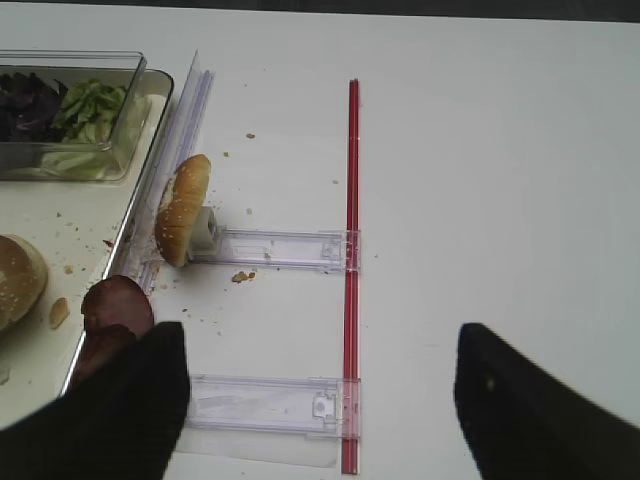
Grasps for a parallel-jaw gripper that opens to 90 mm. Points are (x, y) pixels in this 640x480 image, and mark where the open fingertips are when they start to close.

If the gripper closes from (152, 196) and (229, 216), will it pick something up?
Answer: Yes

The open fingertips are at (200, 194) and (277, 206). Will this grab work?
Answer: No

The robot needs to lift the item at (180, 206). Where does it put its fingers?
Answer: [[151, 206], [223, 219]]

